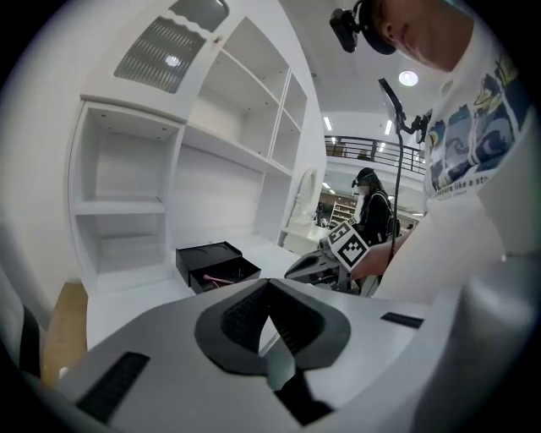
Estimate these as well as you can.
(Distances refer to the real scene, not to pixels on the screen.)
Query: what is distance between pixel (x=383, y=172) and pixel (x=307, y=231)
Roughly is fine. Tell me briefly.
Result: That's roughly 376 centimetres.
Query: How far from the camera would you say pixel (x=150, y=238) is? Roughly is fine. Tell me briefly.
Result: That's 44 centimetres.
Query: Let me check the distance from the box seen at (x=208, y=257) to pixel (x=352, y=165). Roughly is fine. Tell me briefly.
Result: Around 461 centimetres, point to point.
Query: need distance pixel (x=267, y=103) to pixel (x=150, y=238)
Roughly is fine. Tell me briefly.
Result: They're about 86 centimetres apart.
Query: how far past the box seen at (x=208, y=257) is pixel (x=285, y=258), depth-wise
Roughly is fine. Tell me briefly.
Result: Looks like 29 centimetres.
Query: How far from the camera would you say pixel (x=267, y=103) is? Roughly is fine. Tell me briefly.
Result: 53 centimetres.
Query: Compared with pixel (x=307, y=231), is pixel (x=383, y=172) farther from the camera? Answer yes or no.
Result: yes
